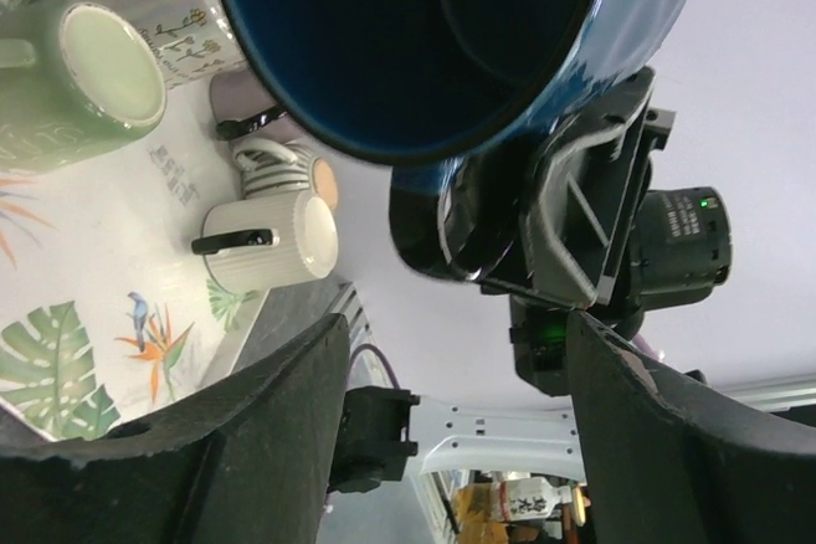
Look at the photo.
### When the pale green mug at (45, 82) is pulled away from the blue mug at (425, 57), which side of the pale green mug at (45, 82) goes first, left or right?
left

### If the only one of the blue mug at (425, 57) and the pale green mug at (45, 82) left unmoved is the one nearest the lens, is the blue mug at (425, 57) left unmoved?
yes

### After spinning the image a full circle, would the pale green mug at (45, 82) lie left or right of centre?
left

